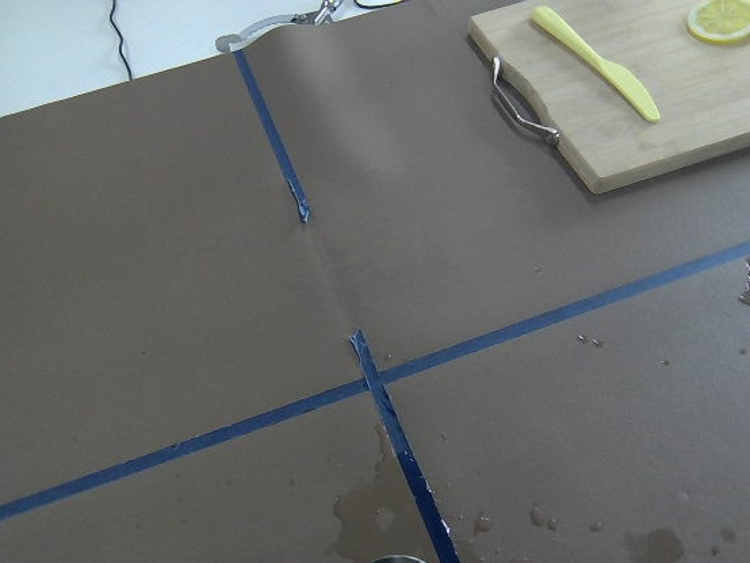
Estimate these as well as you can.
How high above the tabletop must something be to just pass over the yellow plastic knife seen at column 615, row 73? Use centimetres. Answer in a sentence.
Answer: Its top is 2.4cm up.
